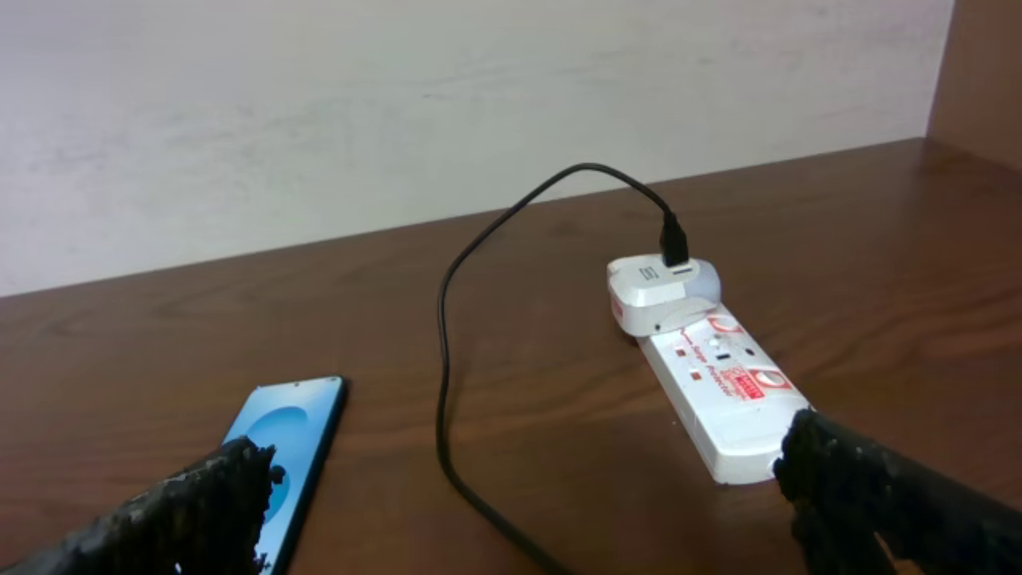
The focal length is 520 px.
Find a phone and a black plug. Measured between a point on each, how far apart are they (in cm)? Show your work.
Phone: pixel (289, 416), depth ~ 34.2 cm
Black plug: pixel (673, 233), depth ~ 33.9 cm
Offset across the image ~ 28.0 cm
Depth offset = 34.2 - 33.9 = 0.3 cm
Straight-line distance = sqrt(offset across the image**2 + depth offset**2) = sqrt(28.0**2 + 0.3**2) = 28.0 cm
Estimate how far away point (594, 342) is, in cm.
38.3
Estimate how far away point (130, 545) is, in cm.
6.4
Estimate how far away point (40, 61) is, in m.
0.500
